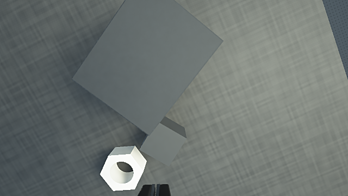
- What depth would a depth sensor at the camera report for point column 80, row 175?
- approximately 19.4 centimetres
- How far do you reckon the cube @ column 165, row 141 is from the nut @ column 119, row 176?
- approximately 7.4 centimetres
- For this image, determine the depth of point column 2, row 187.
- approximately 19.6 centimetres
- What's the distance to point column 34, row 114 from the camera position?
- approximately 18.4 centimetres
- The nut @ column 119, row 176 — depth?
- approximately 18.3 centimetres
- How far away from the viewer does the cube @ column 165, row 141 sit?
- approximately 15.5 centimetres
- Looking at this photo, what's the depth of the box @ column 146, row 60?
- approximately 10.4 centimetres
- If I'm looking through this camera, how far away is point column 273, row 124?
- approximately 18.6 centimetres
